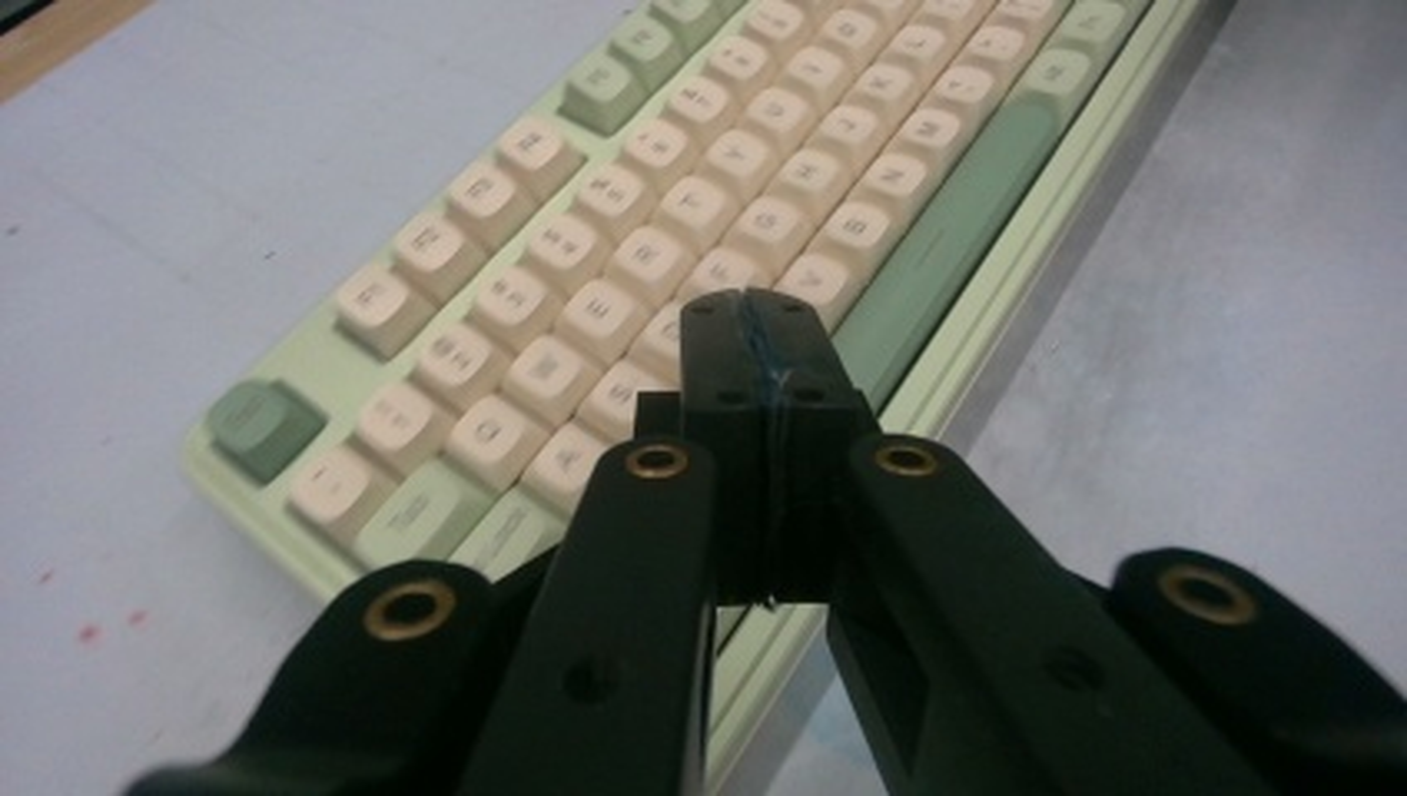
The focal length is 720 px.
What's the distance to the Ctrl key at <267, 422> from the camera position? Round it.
~16 cm
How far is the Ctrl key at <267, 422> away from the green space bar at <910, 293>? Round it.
~15 cm
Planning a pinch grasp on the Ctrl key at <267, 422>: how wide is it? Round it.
~2 cm
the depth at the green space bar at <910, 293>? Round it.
~16 cm
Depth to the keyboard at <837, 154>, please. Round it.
~19 cm
